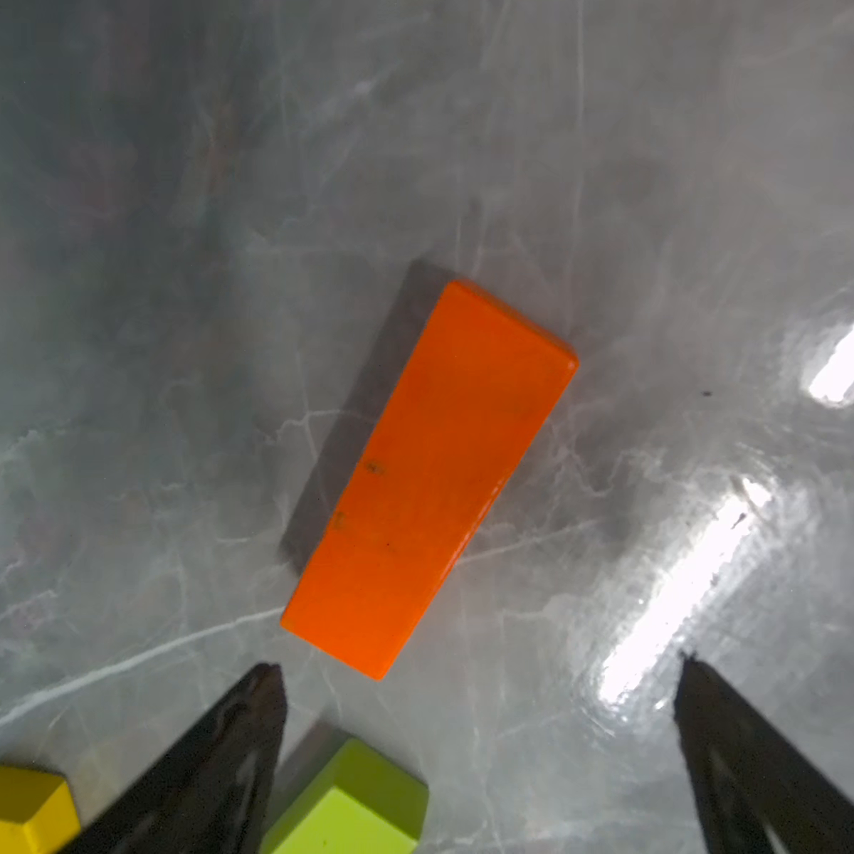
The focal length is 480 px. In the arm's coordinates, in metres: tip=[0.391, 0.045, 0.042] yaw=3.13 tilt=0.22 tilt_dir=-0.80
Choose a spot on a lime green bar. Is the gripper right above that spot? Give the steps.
Lime green bar: at (357, 810)
Spot straight below the gripper: (485, 583)
Offset right in the picture ~ -0.033 m
Offset up in the picture ~ -0.063 m
Picture right, in the arm's axes = (cos(yaw), sin(yaw)) = (cos(3.13), sin(3.13)) = (-1.000, 0.012)
Picture up, in the arm's axes = (-sin(yaw), cos(yaw)) = (-0.012, -1.000)
Move = offset right * picture right + offset up * picture up = -0.033 * (-1.000, 0.012) + (-0.063) * (-0.012, -1.000) = (0.034, 0.063) m
Goal = tip + move = (0.391, 0.045) + (0.034, 0.063) = (0.425, 0.108) m
Length of the move = sqrt(0.034**2 + 0.063**2) = 0.072 m
Lined up (within 0.02 m)? 0.072 >= 0.02, so no
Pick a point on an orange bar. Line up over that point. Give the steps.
Orange bar: at (485, 378)
Spot straight below the gripper: (485, 583)
Offset right in the picture ~ 0.000 m
Offset up in the picture ~ 0.055 m
Picture right, in the arm's axes = (cos(yaw), sin(yaw)) = (cos(3.13), sin(3.13)) = (-1.000, 0.012)
Picture up, in the arm's axes = (-sin(yaw), cos(yaw)) = (-0.012, -1.000)
Move = offset right * picture right + offset up * picture up = 0.000 * (-1.000, 0.012) + 0.055 * (-0.012, -1.000) = (-0.001, -0.055) m
Goal = tip + move = (0.391, 0.045) + (-0.001, -0.055) = (0.390, -0.010) m
Length of the move = sqrt((-0.001)**2 + (-0.055)**2) = 0.055 m
Lined up before moving (within 0.02 m)? 0.055 >= 0.02, so no
